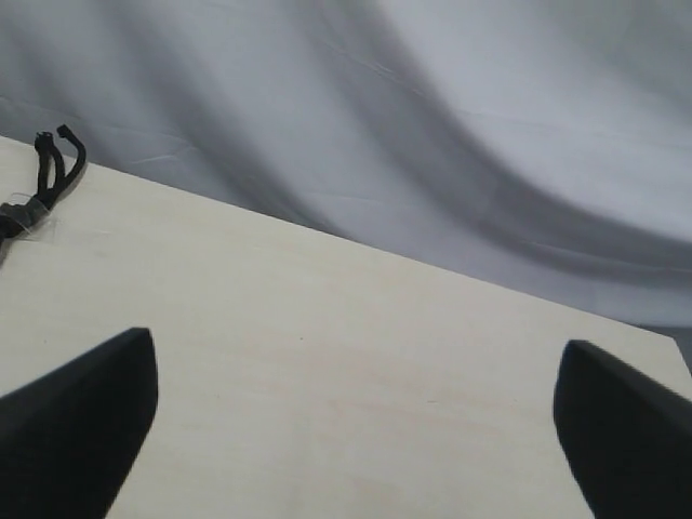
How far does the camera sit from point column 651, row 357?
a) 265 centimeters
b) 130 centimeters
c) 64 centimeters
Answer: c
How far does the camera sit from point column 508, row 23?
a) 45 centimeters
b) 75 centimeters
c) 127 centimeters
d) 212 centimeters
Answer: b
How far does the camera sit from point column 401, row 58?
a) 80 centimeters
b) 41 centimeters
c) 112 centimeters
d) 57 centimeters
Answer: a
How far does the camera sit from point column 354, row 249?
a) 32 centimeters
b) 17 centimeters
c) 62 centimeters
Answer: c
